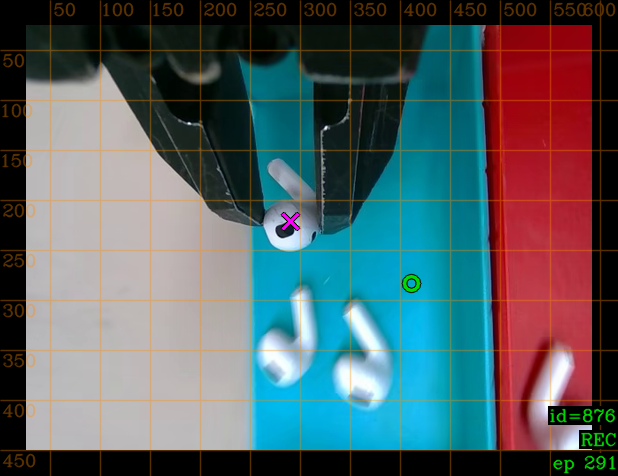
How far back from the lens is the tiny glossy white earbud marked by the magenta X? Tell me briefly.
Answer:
Depth: 100 millimetres.
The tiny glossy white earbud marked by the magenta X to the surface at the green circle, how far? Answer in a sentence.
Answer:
It's about 58 millimetres.
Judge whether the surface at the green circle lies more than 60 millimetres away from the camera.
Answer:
yes
